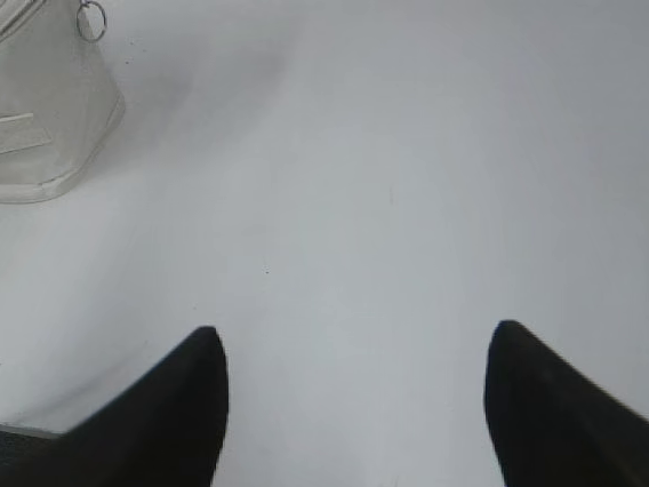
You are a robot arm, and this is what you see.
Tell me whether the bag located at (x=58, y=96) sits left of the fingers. Yes.
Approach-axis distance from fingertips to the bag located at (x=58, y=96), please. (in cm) 33.0
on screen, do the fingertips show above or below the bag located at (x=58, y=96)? Below.
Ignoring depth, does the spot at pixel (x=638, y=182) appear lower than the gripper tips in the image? No.
